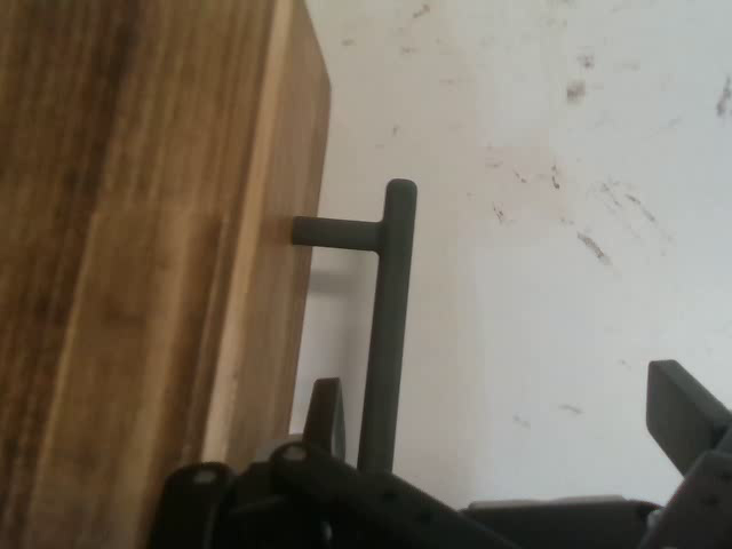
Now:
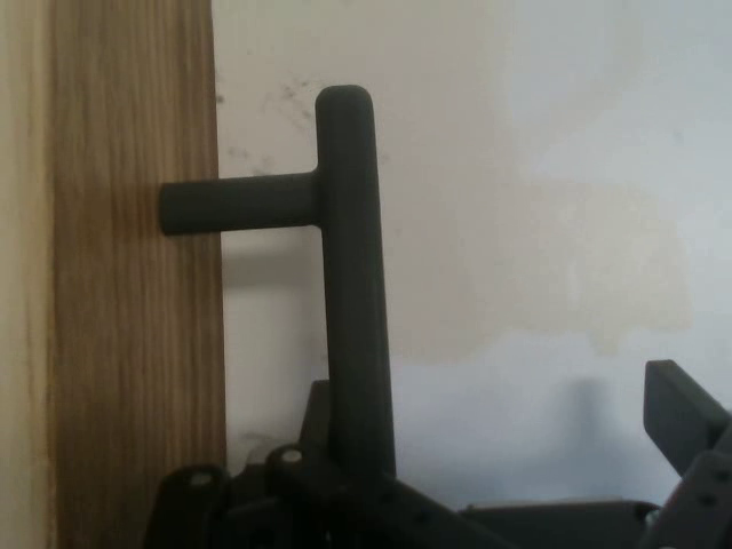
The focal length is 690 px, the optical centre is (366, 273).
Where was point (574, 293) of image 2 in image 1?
out of view
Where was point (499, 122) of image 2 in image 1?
out of view
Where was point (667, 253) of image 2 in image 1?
out of view
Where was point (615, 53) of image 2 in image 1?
out of view
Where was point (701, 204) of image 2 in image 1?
out of view
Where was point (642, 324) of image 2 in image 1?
out of view
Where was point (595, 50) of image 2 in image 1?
out of view
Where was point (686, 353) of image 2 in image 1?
out of view
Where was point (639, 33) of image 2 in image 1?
out of view
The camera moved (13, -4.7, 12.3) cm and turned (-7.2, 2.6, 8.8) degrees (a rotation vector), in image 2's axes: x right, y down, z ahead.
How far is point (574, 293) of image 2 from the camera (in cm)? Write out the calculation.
Same point in image 1: out of view, so can't triangulate
Depth by eye ~ 23.3 cm
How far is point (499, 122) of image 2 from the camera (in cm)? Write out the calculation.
Same point in image 1: out of view, so can't triangulate
Depth by eye ~ 24.3 cm
